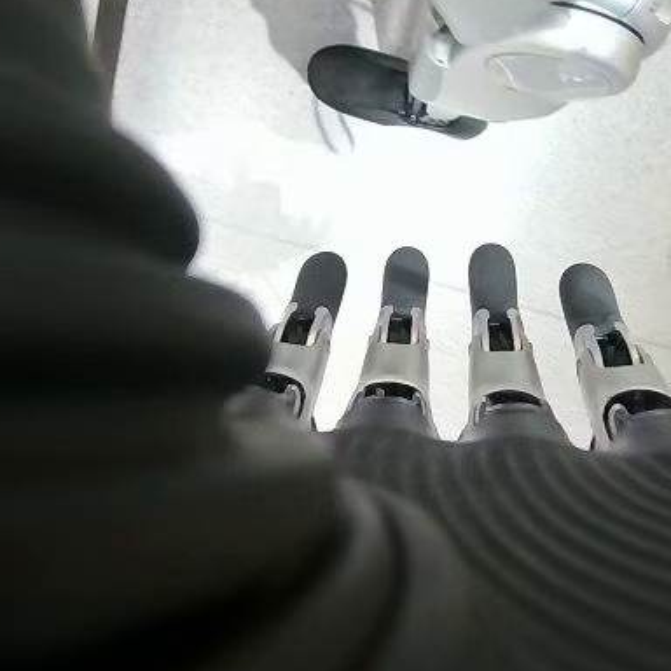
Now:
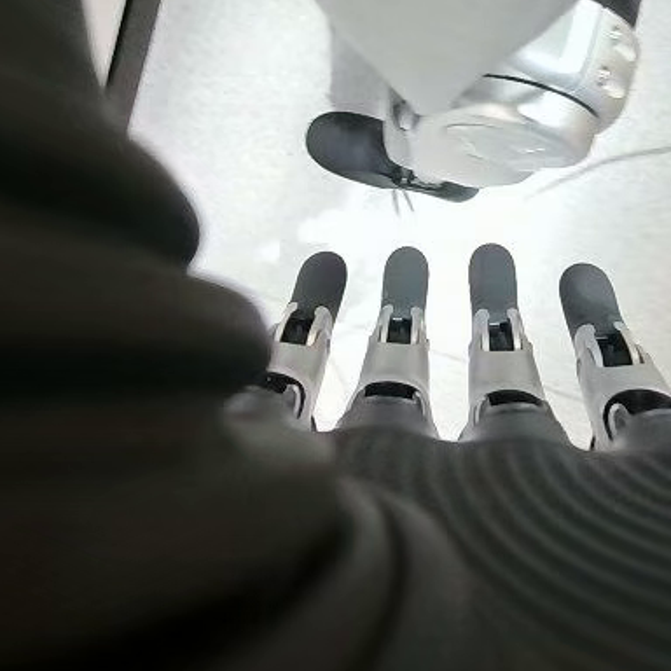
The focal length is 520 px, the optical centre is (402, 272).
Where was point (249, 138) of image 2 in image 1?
[246, 77]
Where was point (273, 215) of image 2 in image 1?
[277, 158]
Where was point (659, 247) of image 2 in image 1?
[659, 175]
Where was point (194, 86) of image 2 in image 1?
[184, 21]
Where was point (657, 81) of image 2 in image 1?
hidden
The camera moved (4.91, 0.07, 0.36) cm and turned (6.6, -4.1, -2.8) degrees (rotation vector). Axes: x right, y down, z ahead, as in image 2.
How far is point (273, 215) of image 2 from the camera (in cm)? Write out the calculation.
Match in image 1: (277, 158)
Lens distortion: small
Corrected for the turn = (277, 158) rotated by (-6.6, 4.1, 2.8) degrees = (322, 216)
Parallax in x = 322 - 273 = 49 px
Pixels from centre = 322 - 402 = -80 px
Depth = (focal length · move right - pixels from centre · move ahead) / parallax = (520 · 4.91 - (-80) · 0.36) / 49 = (2553.2 - (-28.8)) / 49 = 2582 / 49 = 52.7 cm
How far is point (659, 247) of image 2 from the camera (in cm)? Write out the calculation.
Match in image 1: (659, 175)
Lens distortion: small
Corrected for the turn = (659, 175) rotated by (-6.6, 4.1, 2.8) degrees = (706, 247)
Parallax in x = 706 - 659 = 47 px
Pixels from centre = 706 - 402 = 304 px
Depth = (focal length · move right - pixels from centre · move ahead) / parallax = (520 · 4.91 - 304 · 0.36) / 47 = (2553.2 - 109.44) / 47 = 2443.76 / 47 = 52.0 cm
